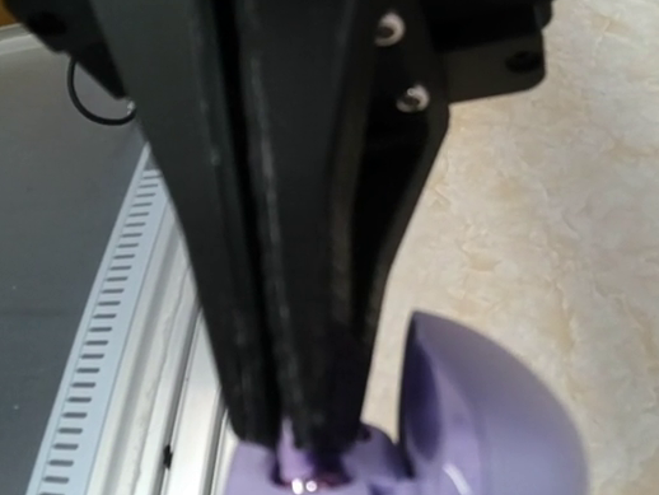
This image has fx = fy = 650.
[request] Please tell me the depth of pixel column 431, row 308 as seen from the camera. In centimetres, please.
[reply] It's about 40.1 cm away.
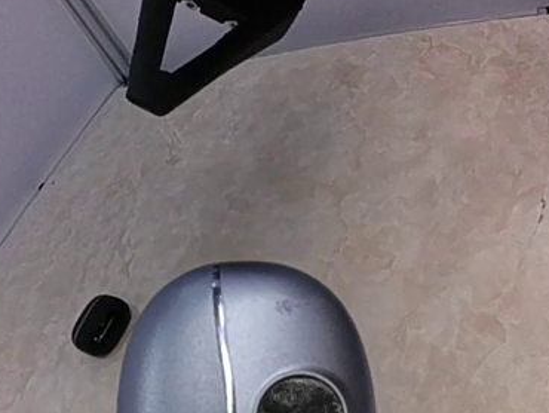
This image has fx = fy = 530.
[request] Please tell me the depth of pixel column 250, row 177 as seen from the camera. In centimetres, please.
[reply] It's about 47.5 cm away.
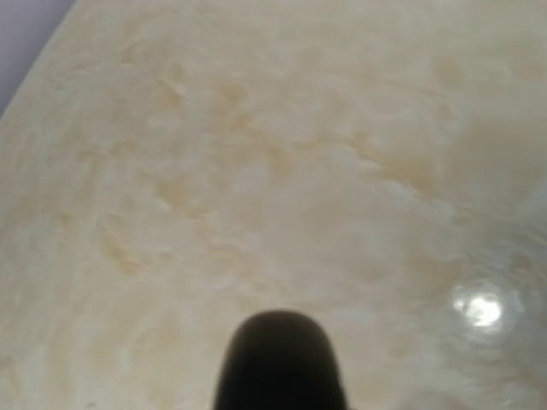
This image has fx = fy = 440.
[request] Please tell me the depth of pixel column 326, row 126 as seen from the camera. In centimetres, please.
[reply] It's about 21.1 cm away.
